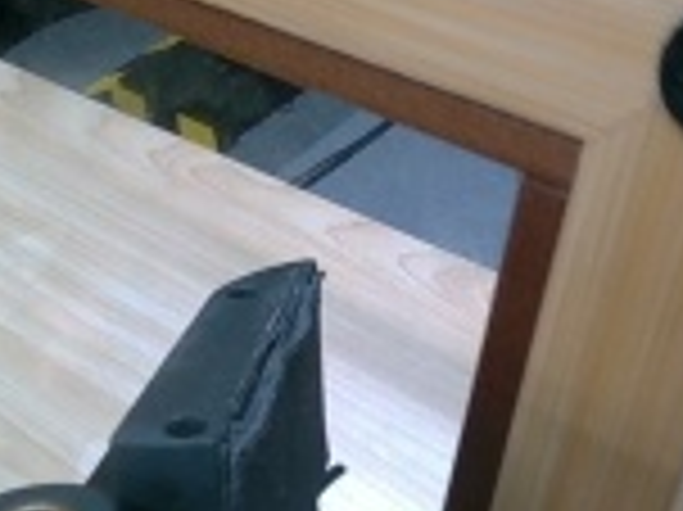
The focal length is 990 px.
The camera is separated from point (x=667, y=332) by 7.2 centimeters.
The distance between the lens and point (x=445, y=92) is 7.8 centimeters.
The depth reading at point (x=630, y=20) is 6.7 centimeters.
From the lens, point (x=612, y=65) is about 6.9 centimeters away.
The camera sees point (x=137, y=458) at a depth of 7.2 centimeters.
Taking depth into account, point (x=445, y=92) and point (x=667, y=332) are 2.6 centimeters apart.
